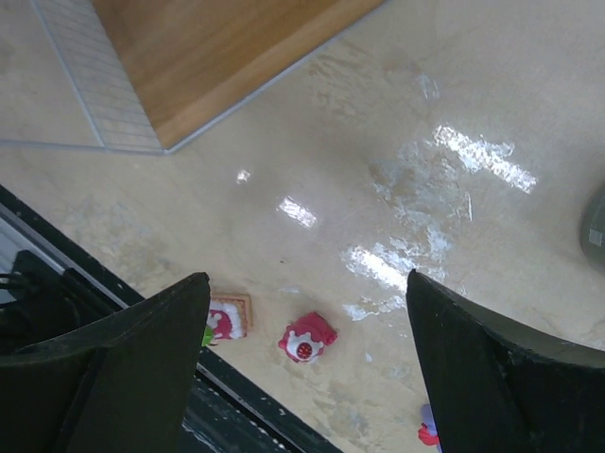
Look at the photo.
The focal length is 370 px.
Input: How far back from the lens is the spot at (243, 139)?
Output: 36 centimetres.
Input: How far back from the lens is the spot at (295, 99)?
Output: 34 centimetres.
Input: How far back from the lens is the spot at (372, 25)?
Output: 31 centimetres.
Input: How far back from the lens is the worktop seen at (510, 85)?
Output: 29 centimetres.
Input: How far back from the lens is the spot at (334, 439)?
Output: 39 centimetres.
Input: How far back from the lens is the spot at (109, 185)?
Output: 42 centimetres.
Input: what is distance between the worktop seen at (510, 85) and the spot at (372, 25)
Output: 12 centimetres.
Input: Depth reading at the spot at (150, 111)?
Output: 38 centimetres.
